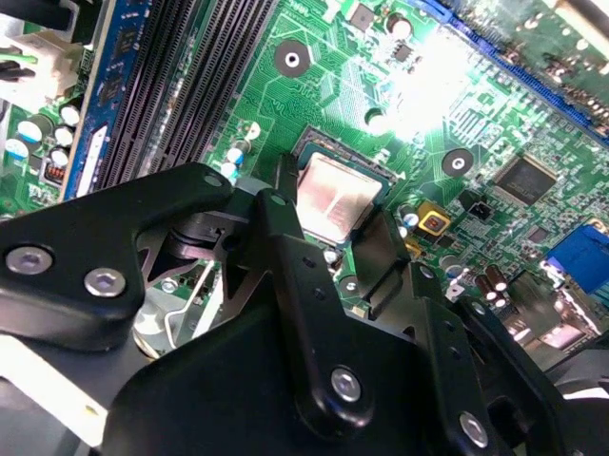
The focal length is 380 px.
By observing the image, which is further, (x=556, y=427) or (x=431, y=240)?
(x=431, y=240)

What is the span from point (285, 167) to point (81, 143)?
0.065 metres

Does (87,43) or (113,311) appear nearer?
(113,311)

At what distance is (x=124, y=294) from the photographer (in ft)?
0.214

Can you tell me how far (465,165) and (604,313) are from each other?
0.276 ft

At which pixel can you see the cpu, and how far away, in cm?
[335,197], 14.6 cm

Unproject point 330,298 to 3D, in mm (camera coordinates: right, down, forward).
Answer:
(6, 16, 82)

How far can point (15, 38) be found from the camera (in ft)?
0.341

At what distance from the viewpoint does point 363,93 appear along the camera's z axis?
13.3 centimetres

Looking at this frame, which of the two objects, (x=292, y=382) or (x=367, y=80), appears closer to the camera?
(x=292, y=382)

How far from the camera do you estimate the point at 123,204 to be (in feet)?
0.277

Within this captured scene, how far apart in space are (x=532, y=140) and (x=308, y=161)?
0.086 meters

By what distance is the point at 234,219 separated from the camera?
0.366ft

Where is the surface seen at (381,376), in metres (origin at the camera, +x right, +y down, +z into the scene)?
(0.016, 0.032, 0.079)

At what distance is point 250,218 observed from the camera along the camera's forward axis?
4.47 inches

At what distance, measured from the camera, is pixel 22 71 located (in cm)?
10.5

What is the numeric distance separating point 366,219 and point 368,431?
0.097m

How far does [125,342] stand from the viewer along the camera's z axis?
6.8cm
